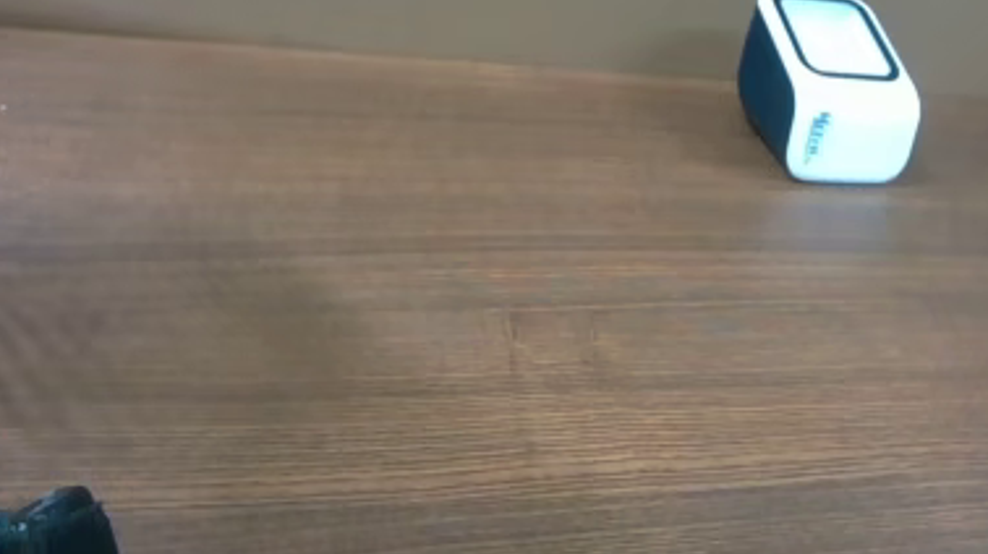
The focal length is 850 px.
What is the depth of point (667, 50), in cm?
63.6
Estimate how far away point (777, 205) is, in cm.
50.4
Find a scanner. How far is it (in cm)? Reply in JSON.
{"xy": [829, 84], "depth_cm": 51.2}
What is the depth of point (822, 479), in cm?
32.8
